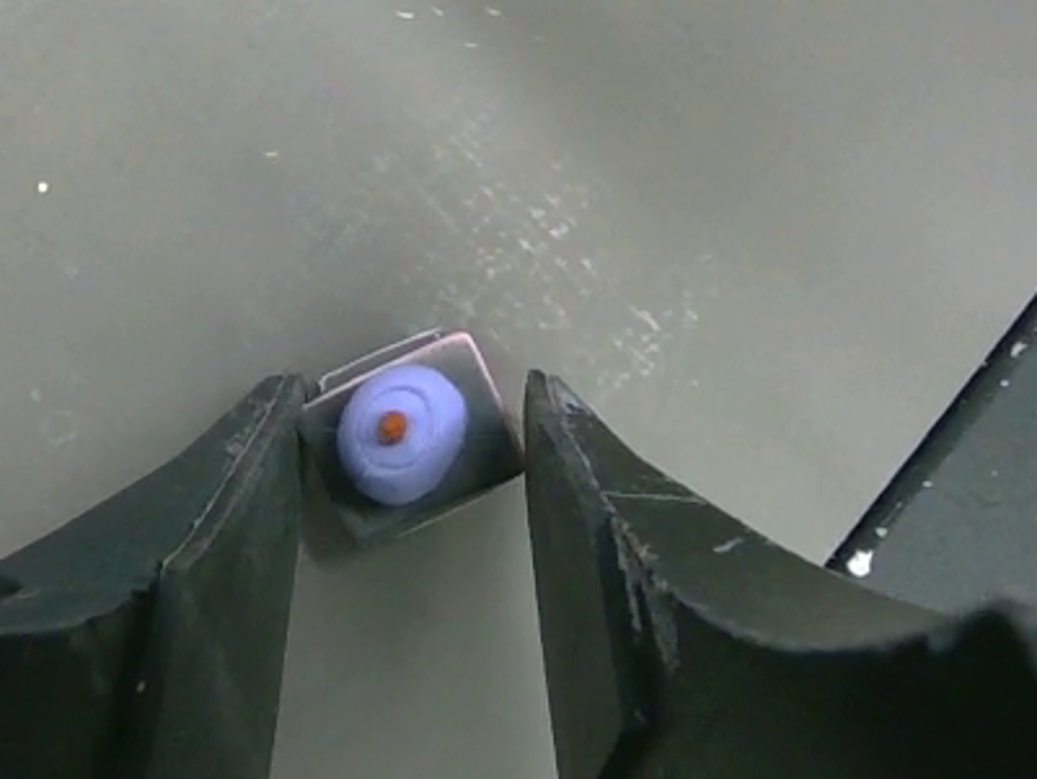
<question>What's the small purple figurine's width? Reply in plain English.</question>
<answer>Side to side, the width of the small purple figurine is about 0.019 m.</answer>
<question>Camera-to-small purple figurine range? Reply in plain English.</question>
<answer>The camera sees the small purple figurine at a depth of 0.137 m.</answer>
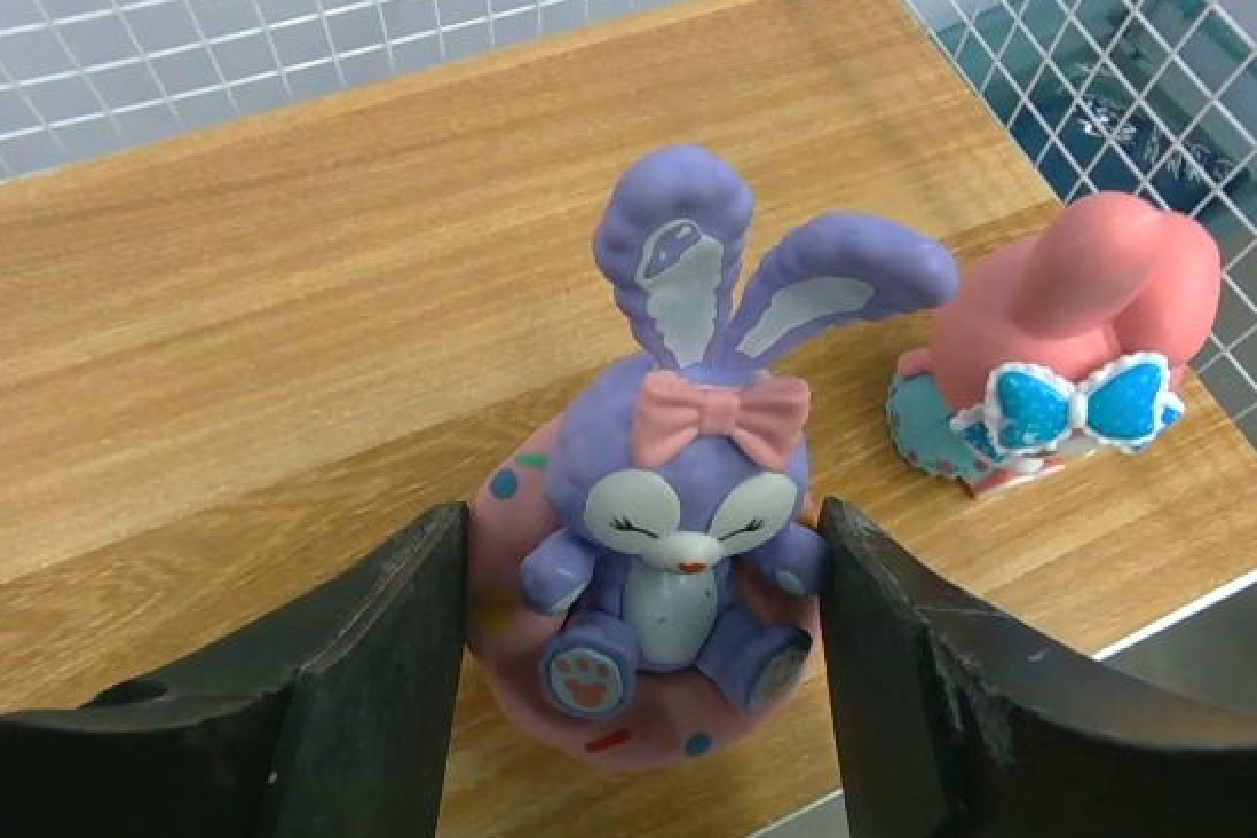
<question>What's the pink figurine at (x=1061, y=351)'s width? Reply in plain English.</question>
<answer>Side to side, the width of the pink figurine at (x=1061, y=351) is about 0.037 m.</answer>
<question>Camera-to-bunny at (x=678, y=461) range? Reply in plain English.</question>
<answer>The camera sees the bunny at (x=678, y=461) at a depth of 0.112 m.</answer>
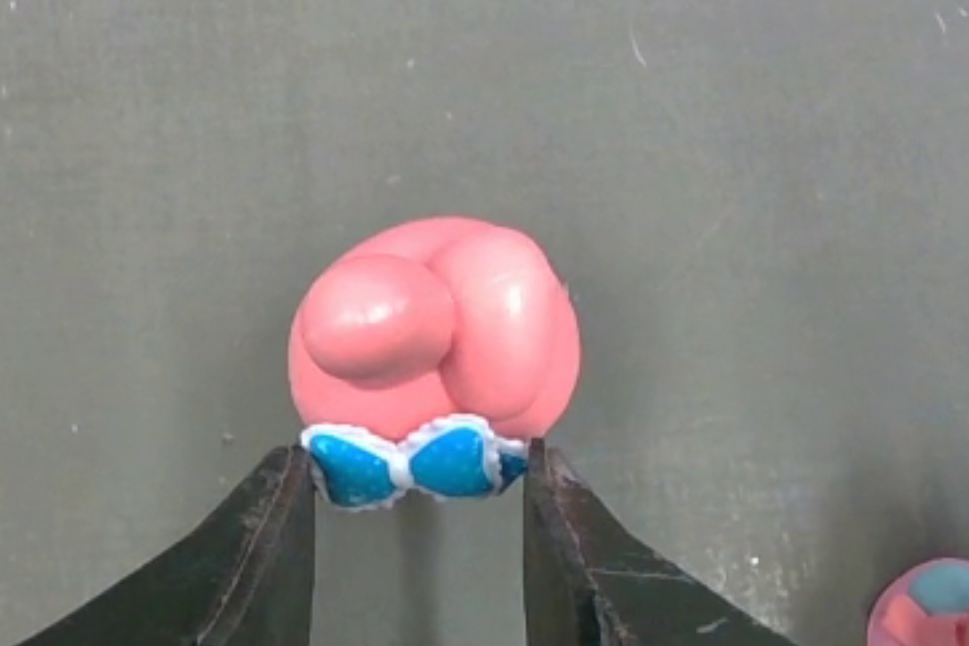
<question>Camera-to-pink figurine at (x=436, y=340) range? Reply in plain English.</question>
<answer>The camera sees the pink figurine at (x=436, y=340) at a depth of 0.133 m.</answer>
